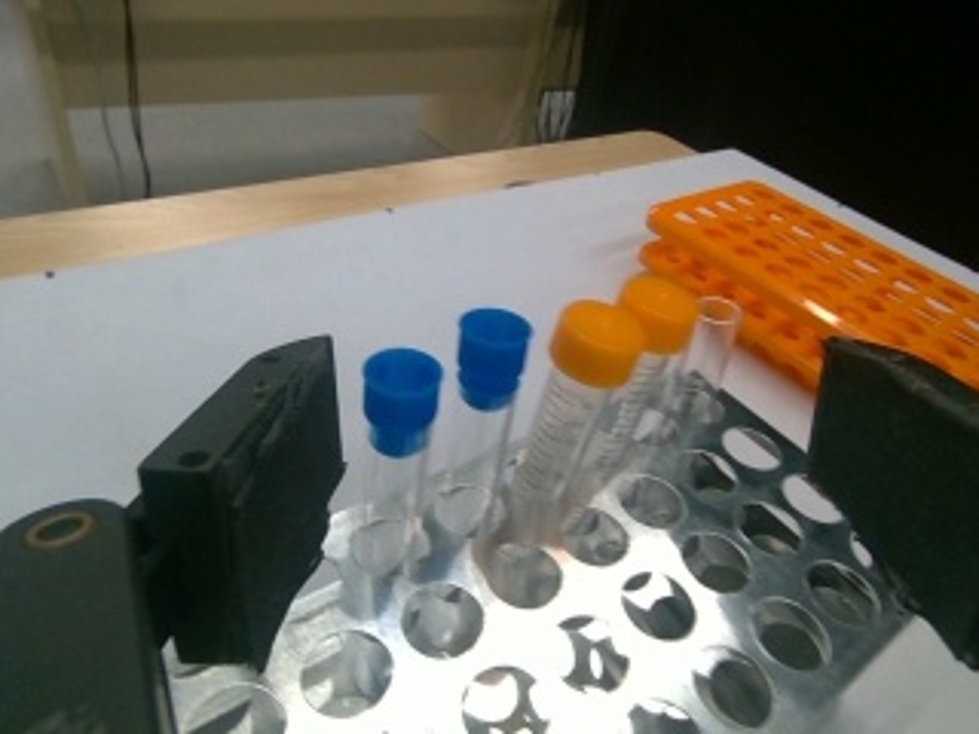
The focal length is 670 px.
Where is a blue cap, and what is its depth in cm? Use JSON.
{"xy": [491, 328], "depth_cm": 14.4}
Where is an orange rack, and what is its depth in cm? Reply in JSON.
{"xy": [754, 249], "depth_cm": 38.7}
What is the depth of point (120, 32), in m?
1.278
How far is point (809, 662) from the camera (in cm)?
15.7
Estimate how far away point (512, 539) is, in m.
0.169
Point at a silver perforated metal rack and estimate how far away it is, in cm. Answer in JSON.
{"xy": [705, 613], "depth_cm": 16.1}
